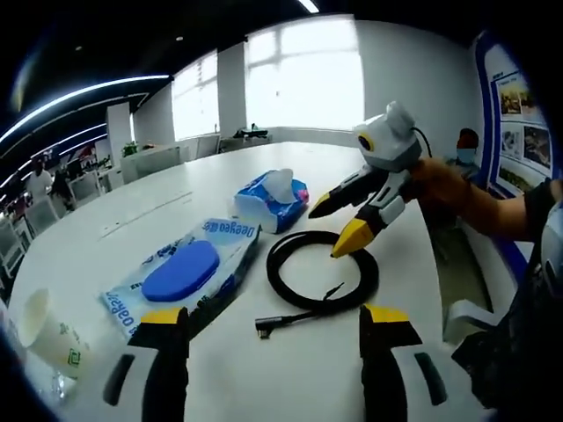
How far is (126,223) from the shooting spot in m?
0.319

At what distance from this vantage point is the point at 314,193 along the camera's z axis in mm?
431

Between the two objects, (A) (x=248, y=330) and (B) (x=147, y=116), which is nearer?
(A) (x=248, y=330)

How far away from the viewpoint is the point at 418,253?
221 millimetres

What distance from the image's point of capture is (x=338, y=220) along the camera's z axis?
31.6cm

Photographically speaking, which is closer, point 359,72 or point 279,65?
point 359,72

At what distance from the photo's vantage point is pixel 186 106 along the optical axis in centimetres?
284.2

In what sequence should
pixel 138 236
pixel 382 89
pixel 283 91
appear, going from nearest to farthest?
pixel 138 236
pixel 382 89
pixel 283 91

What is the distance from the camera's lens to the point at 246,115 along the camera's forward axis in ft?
7.635

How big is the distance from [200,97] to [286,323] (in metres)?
3.698

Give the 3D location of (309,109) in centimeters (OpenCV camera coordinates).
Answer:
(35.7, -134.3, 191.8)

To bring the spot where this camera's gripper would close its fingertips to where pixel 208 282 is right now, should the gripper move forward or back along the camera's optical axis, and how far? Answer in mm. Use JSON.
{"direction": "forward", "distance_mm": 51}

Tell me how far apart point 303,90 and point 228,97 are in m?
1.213

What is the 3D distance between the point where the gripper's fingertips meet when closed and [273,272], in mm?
74

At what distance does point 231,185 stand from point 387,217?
1.376 feet

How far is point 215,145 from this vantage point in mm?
2363

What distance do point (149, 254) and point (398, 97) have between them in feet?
6.982

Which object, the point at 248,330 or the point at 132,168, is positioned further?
the point at 132,168

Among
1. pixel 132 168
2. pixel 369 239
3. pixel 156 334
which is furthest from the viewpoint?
pixel 132 168

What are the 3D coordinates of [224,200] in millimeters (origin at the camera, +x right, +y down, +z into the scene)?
(-122, -46, 401)

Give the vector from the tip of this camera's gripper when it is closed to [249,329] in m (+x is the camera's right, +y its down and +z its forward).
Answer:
(-0.024, 0.045, 0.019)

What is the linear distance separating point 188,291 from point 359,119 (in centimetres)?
212.0

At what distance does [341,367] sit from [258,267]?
0.147 meters

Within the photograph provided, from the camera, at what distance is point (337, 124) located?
182.0 cm

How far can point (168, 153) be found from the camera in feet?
3.017

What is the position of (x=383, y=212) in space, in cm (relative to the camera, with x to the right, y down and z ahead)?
(11.0, -1.0, 17.5)

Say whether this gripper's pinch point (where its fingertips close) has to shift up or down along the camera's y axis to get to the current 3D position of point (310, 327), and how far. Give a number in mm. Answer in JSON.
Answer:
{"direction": "down", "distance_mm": 44}
